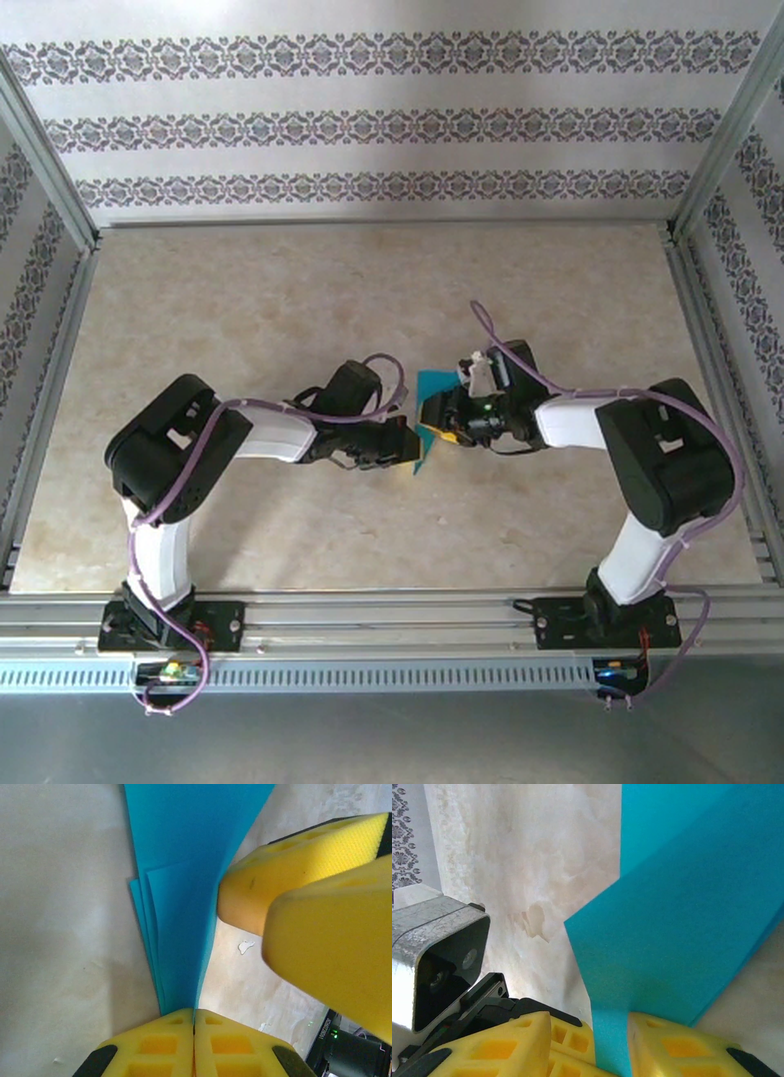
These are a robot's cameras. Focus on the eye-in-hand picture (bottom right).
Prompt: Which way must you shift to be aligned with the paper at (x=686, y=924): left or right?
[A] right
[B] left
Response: A

